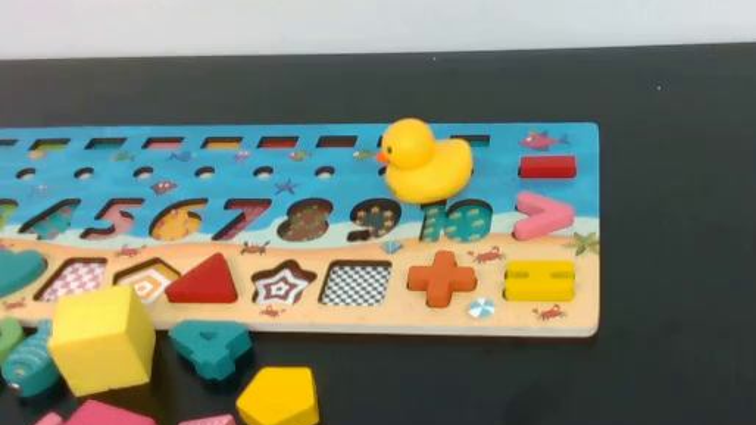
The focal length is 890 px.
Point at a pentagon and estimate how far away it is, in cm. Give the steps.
Pixel: (280, 403)
Opposite edges: (237, 409), (316, 400)
Span in the image = sqrt((316 - 237)^2 + (409 - 400)^2) = 80 px
Real span ≈ 3.0 cm
Distance from the camera = focal length * real span / span in the image = 890 * 3.0 / 80 = 33.4 cm
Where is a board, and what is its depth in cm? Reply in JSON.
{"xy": [294, 322], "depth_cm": 39.4}
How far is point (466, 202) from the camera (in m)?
0.45
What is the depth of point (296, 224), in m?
0.45
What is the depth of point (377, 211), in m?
0.45
